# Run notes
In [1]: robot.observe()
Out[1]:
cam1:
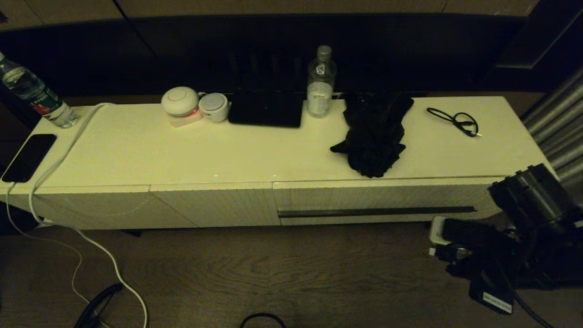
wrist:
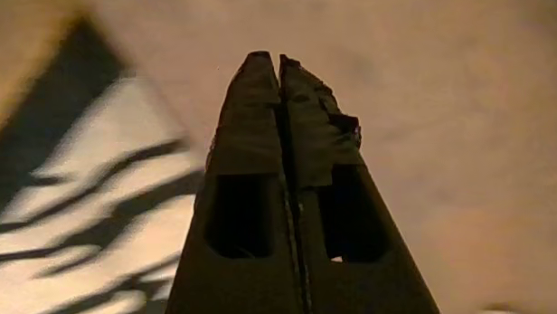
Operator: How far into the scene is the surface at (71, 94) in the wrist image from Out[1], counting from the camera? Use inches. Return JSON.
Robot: {"value_in": 26.1}
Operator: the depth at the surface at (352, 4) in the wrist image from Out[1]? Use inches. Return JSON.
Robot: {"value_in": 24.8}
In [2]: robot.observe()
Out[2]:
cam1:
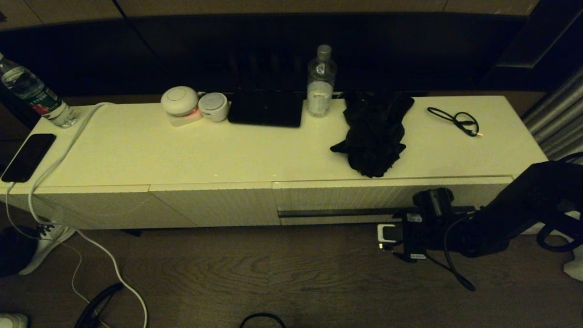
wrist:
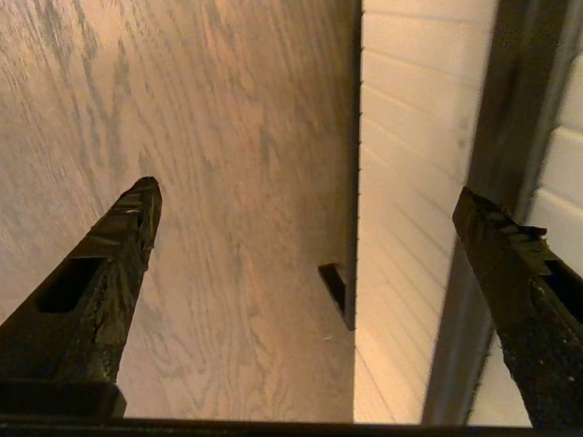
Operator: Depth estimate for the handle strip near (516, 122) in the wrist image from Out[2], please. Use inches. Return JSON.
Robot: {"value_in": 4.9}
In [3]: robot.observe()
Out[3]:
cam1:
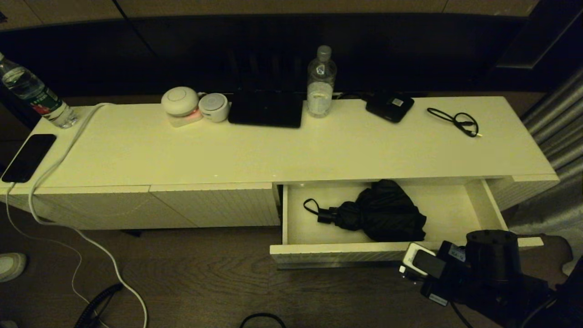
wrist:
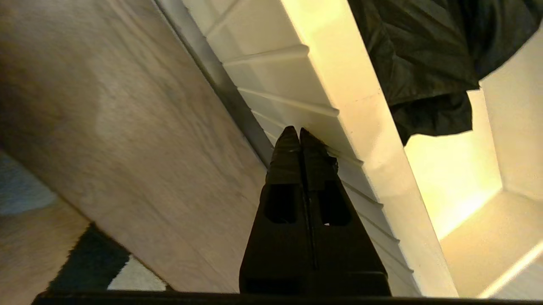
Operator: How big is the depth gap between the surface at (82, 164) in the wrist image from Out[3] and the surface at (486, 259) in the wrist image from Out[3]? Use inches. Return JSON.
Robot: {"value_in": 5.9}
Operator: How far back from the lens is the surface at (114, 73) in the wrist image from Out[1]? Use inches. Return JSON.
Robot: {"value_in": 25.7}
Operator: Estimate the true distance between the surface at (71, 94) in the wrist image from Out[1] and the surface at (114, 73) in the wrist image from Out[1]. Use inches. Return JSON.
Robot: {"value_in": 2.3}
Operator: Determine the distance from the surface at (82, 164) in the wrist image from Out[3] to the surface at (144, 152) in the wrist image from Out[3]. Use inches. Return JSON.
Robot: {"value_in": 3.7}
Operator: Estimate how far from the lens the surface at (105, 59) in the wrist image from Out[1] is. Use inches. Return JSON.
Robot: {"value_in": 25.3}
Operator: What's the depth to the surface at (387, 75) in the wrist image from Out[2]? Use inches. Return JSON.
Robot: {"value_in": 8.9}
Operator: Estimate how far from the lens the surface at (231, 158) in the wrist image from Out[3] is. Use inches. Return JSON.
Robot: {"value_in": 20.5}
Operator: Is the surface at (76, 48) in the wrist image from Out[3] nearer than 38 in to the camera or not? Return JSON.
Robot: {"value": true}
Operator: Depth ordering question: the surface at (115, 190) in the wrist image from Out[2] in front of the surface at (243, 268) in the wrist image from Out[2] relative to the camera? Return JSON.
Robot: {"value": true}
